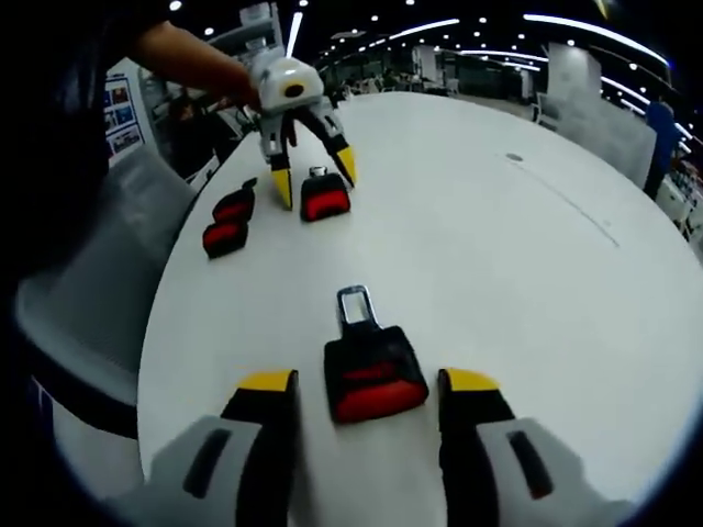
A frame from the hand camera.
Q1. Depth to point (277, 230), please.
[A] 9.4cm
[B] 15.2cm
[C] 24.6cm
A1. [C]

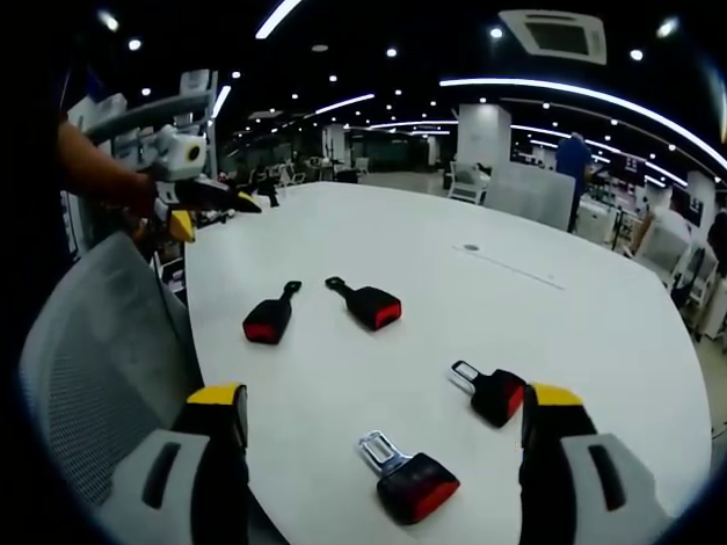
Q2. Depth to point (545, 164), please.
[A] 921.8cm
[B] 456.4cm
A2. [B]

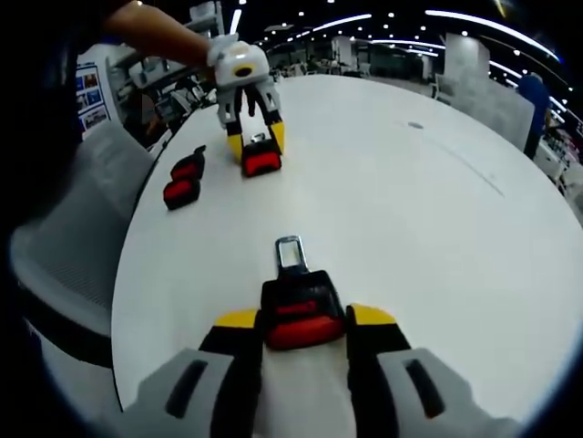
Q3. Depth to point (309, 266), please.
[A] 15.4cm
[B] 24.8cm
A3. [A]

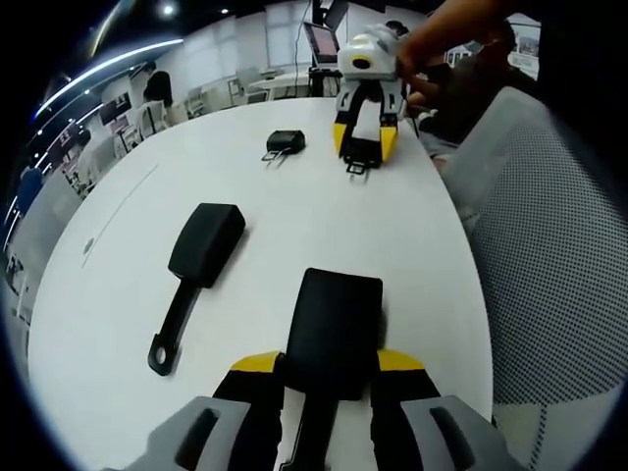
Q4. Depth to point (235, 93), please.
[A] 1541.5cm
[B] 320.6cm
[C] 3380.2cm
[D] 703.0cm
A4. [B]

